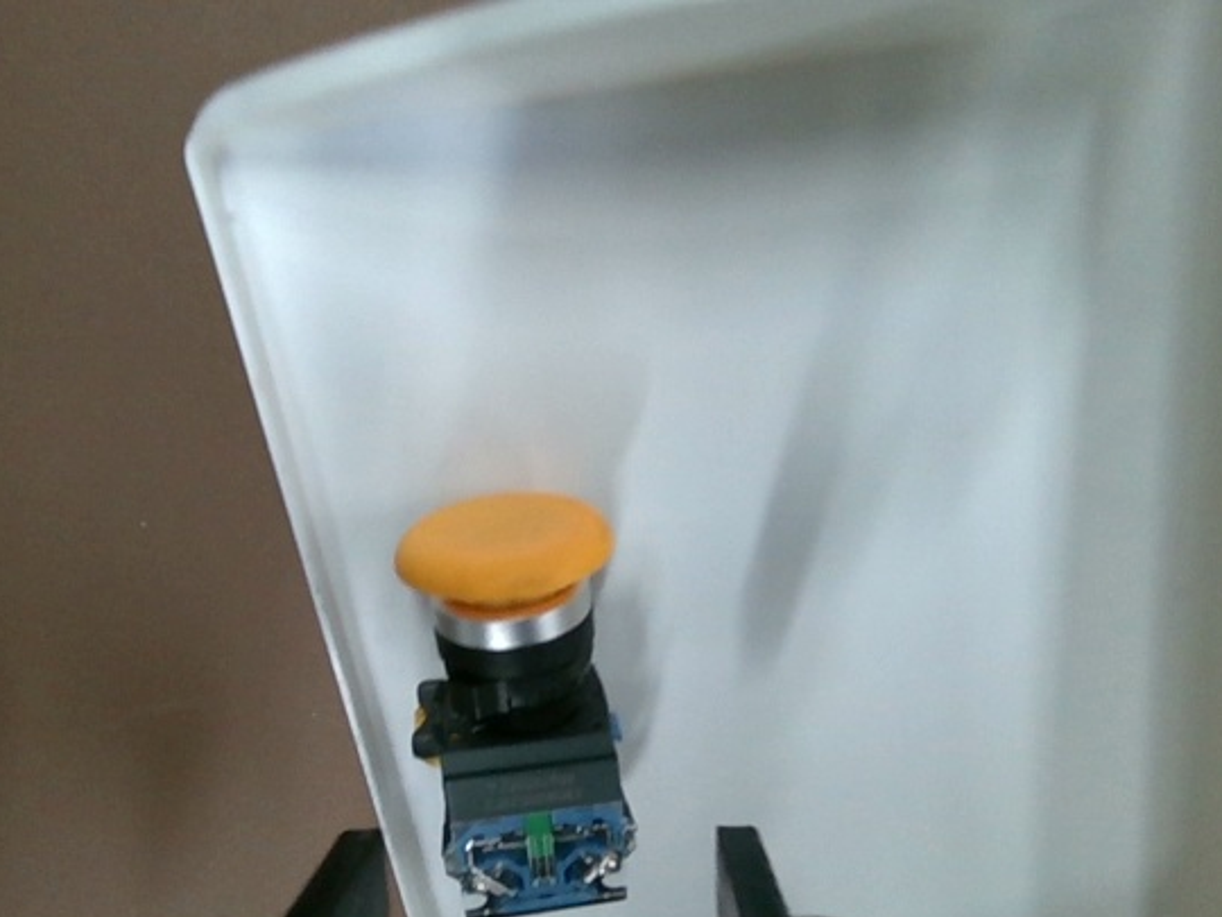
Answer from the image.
### How far does the yellow cap lie from the point of view of this shot? (in metres)
0.213 meters.

### Compute the real length of the yellow cap. (in metres)
0.054 meters.

